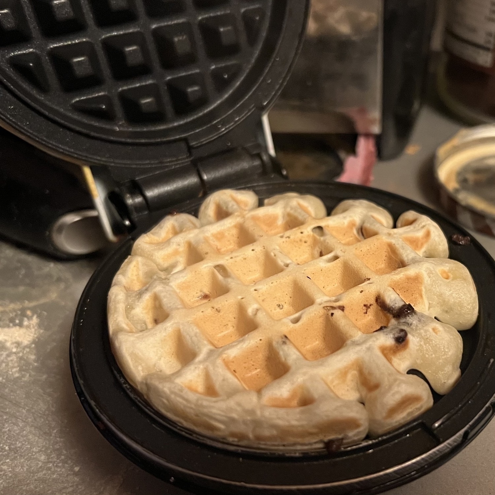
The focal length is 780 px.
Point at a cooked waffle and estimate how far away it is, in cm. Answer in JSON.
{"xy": [291, 319], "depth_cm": 20.5}
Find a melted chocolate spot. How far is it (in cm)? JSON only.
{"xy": [396, 310], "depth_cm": 20.3}
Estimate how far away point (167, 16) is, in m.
0.237
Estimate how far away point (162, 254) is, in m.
0.229
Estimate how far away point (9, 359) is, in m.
0.250
